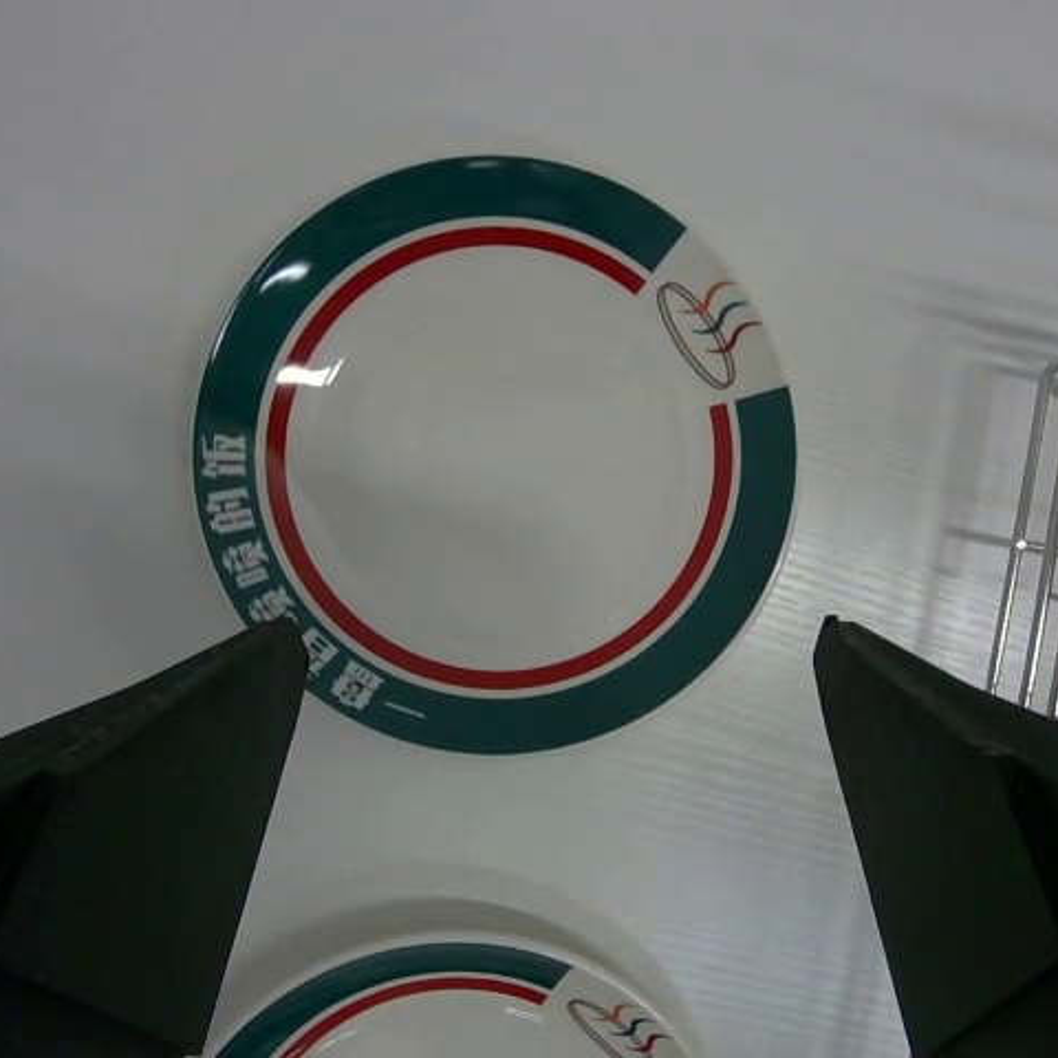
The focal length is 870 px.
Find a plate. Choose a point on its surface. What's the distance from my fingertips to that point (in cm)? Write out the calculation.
Where the fingertips would meet: pixel (555, 637), depth ≈ 14.9 cm
Plate: pixel (494, 435), depth ≈ 30.1 cm
Forward = object depth - fingertip depth = 30.1 - 14.9 = 15.2 cm
Right of the fingertips ≈ -2.8 cm
Down from the fingertips ≈ -5.1 cm
Total distance = sqrt(forward^2 + right^2 + down^2) = sqrt(15.2^2 + (-2.8)^2 + (-5.1)^2) = 16.3 cm
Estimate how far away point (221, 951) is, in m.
0.115
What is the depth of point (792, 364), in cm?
31.0
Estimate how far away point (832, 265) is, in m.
0.311
